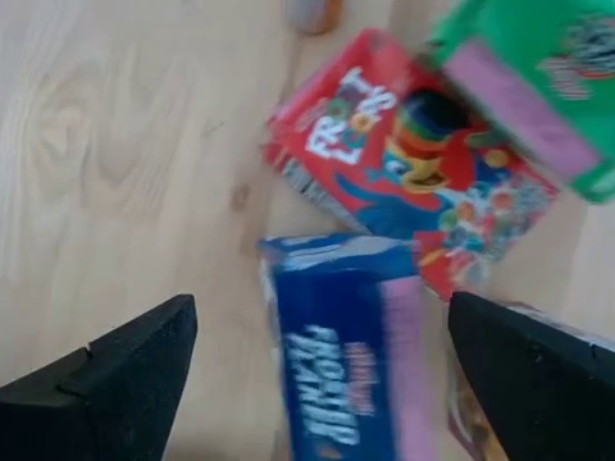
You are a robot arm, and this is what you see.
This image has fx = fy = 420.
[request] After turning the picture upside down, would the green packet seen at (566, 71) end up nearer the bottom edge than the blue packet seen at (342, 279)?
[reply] yes
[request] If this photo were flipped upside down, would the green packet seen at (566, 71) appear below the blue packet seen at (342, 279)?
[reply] yes
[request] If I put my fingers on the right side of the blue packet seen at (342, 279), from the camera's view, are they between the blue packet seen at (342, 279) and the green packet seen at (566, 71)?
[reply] yes
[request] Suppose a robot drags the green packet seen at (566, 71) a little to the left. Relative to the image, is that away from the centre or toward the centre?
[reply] toward the centre
